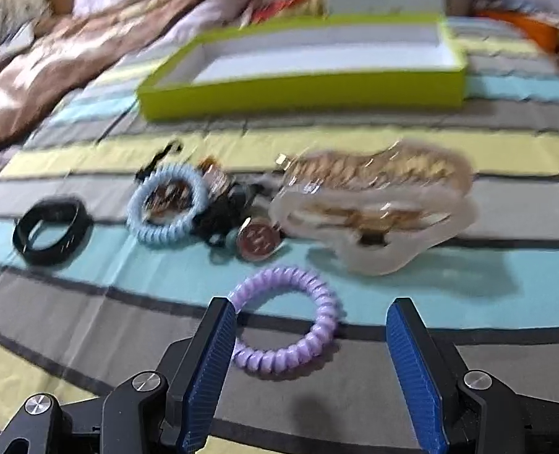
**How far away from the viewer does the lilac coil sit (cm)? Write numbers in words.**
Sixteen centimetres.

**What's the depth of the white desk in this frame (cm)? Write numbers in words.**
Can't see any white desk.

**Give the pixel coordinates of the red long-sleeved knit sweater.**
Not in the image.

